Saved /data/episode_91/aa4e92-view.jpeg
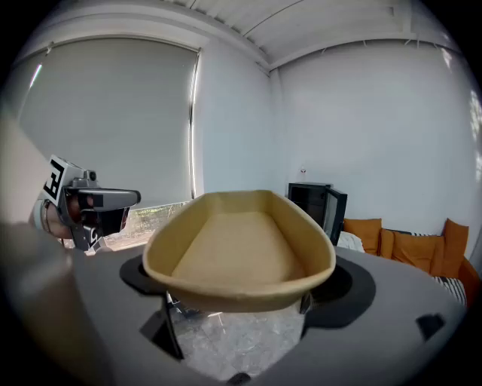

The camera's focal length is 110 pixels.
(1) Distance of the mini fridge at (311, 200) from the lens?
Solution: 0.96 m.
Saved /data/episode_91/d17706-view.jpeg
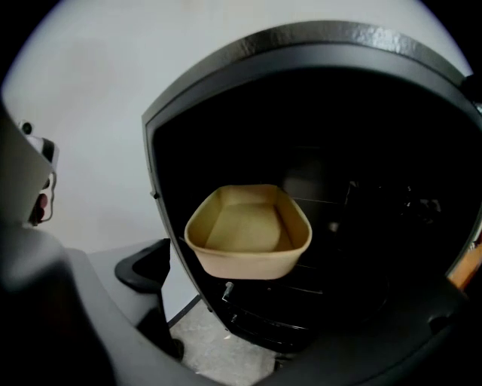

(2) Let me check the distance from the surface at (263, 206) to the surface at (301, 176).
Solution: Approximately 0.18 m.
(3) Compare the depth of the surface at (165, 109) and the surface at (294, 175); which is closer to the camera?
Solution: Pretty sure it's the surface at (165, 109).
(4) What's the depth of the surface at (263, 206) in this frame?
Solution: I'd say 0.20 m.
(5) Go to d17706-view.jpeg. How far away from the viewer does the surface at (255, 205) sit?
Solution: Around 0.21 m.
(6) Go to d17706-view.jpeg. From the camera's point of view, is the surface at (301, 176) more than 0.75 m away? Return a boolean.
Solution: False
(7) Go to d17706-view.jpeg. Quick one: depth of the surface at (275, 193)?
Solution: It's about 0.20 m away.
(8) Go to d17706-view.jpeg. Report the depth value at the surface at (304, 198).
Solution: Roughly 0.32 m.
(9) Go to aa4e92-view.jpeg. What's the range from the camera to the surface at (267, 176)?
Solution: The depth is 1.37 m.
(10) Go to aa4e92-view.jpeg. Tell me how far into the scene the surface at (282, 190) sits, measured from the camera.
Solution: Its depth is about 1.45 m.
